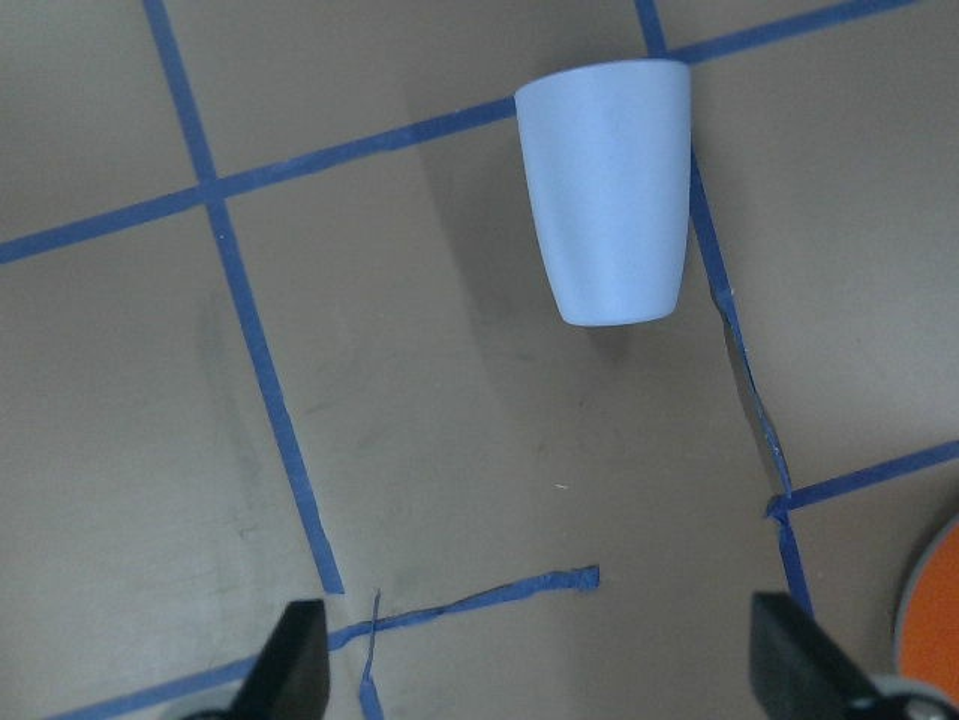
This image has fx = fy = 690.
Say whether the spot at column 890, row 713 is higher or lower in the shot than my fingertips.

lower

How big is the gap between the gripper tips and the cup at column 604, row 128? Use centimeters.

roughly 20.5 cm

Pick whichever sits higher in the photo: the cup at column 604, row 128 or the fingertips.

the cup at column 604, row 128

